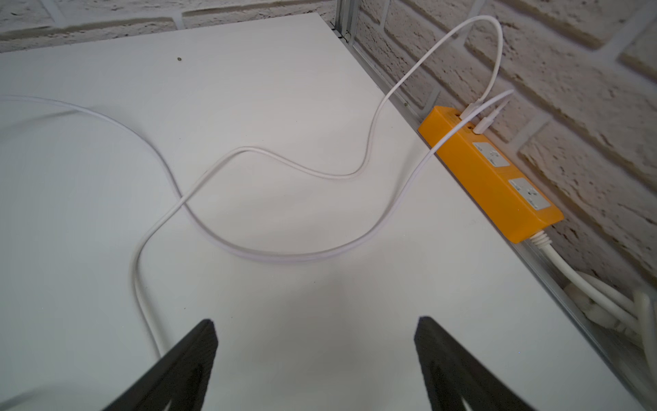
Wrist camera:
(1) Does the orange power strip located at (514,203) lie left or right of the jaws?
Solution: Right
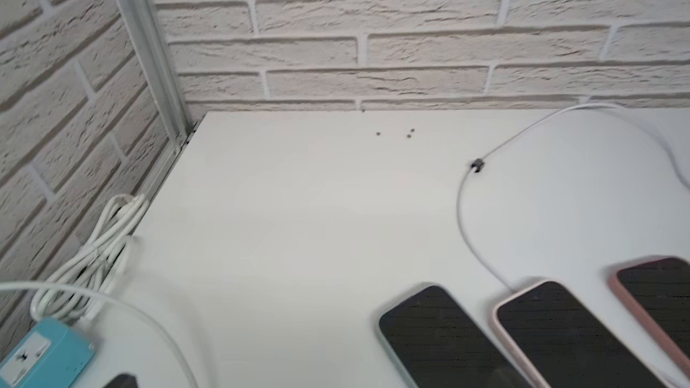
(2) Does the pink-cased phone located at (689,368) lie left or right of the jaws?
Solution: Right
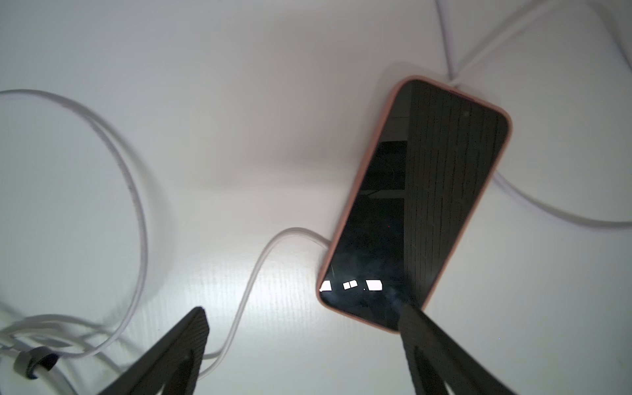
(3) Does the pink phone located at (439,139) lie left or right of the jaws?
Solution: Right
